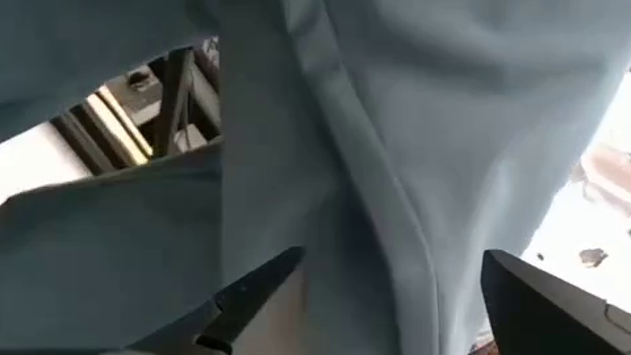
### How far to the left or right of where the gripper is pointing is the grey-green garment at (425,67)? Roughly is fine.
Right: 0.01 m.

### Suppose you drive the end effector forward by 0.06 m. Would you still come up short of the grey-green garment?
No.

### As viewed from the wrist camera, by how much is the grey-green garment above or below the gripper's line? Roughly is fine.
Up: 0.05 m.

